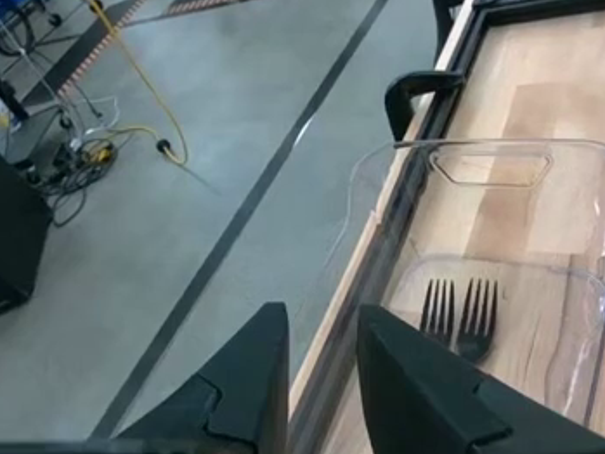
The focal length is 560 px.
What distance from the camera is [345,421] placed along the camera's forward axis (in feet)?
1.25

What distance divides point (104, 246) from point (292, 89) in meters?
1.07

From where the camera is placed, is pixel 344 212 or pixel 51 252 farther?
pixel 51 252

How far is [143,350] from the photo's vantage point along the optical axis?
1.75m

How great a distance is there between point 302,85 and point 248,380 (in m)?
2.53

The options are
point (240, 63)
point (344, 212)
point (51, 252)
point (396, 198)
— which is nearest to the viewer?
point (396, 198)

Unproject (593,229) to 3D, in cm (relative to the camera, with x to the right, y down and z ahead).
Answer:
(21.0, 0.2, 41.6)

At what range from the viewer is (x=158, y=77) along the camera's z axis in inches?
127.64

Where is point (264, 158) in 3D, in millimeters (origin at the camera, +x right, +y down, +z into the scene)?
(-157, -273, 2244)

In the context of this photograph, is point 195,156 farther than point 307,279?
Yes

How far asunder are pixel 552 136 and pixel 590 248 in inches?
5.18

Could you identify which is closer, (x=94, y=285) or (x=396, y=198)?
(x=396, y=198)

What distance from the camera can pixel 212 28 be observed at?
11.220 feet

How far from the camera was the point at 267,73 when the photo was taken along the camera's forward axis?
2737mm

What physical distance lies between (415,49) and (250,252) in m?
1.15

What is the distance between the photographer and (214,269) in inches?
74.69

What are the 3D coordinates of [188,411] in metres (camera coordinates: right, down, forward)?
(-0.013, 0.021, 0.064)

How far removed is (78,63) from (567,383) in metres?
4.21

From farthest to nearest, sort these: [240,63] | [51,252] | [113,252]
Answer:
[240,63], [51,252], [113,252]

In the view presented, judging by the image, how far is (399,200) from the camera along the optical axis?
0.50 metres

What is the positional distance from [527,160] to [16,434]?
1781 millimetres

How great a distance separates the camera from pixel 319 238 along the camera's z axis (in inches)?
71.47

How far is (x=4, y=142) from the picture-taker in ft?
10.15
